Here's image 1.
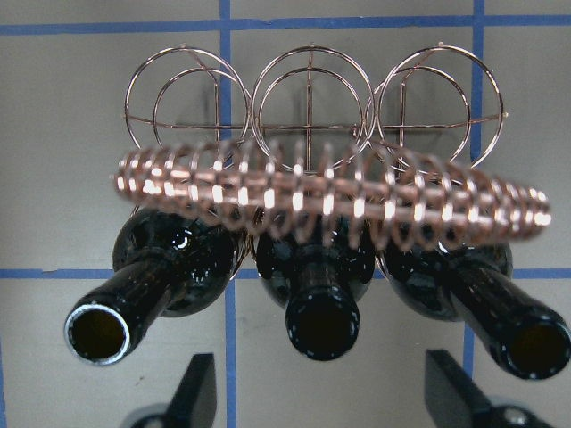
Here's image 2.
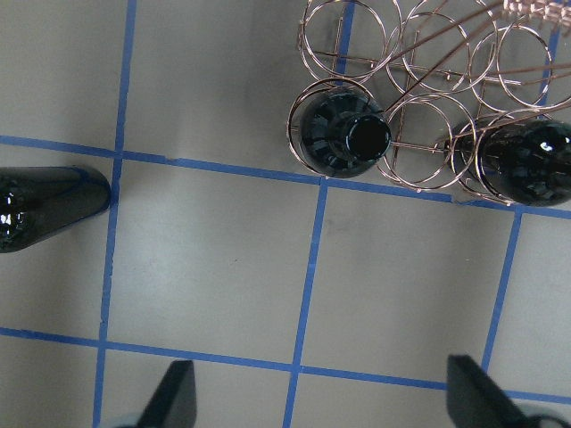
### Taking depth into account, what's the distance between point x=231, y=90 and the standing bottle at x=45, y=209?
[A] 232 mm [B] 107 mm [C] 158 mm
A

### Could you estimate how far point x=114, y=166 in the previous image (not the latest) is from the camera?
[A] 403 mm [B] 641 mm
A

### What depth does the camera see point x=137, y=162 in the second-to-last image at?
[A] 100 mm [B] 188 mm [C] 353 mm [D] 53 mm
B

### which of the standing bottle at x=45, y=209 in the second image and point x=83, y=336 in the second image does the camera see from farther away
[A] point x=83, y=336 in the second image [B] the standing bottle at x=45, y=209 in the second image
A

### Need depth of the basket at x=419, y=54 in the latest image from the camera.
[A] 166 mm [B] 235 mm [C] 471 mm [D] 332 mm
C

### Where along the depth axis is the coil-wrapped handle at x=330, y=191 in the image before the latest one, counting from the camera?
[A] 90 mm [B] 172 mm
B

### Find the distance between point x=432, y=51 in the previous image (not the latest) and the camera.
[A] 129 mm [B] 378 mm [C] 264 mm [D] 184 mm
B

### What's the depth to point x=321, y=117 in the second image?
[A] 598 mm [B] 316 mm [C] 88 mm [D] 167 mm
B

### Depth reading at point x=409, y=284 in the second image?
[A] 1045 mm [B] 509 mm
B

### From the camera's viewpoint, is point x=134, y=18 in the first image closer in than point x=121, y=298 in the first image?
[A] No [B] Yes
A

